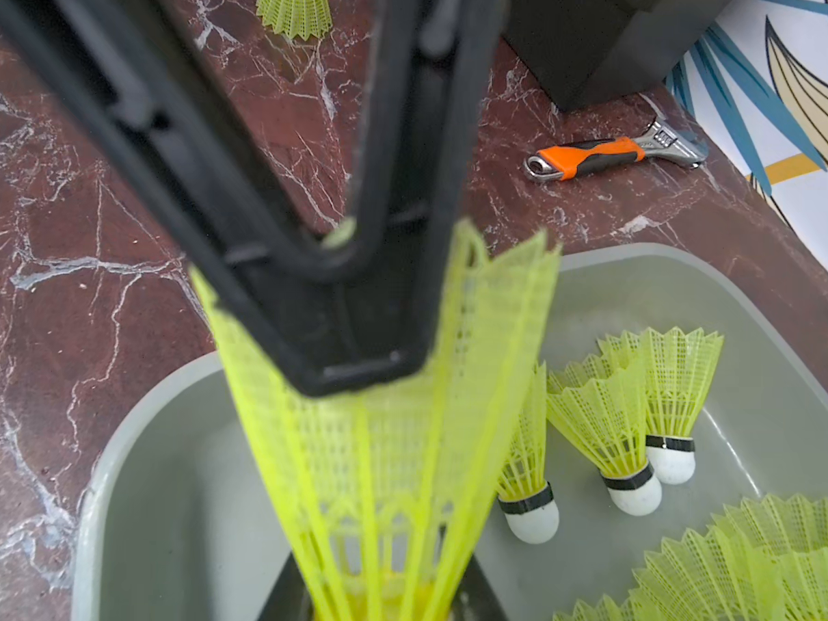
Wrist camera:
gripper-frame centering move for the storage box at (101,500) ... Left: 10 cm, down: 4 cm.
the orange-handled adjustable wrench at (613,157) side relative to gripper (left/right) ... Right.
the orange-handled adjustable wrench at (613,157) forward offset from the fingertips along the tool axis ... 33 cm.
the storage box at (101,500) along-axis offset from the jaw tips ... 5 cm.
